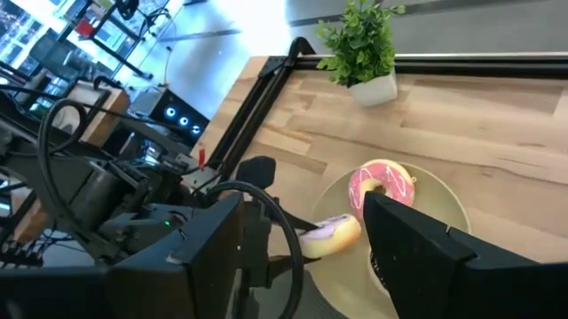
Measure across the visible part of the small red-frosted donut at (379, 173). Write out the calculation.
True span ≈ 7.8 cm
Opposite edges: (349, 195), (410, 177)
Span in pixels = √((410 - 349)² + (195 - 177)²) = 64 px
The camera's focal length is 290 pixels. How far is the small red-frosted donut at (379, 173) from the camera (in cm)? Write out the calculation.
Distance = focal length · true span / span in pixels = 290 · 7.8 / 64 = 35.3 cm
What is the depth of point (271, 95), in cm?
62.1
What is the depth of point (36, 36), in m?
3.07
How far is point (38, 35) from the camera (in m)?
3.08
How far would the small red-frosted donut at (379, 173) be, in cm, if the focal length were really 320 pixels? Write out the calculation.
Distance = focal length · true span / span in pixels = 320 · 7.8 / 64 = 39.0 cm
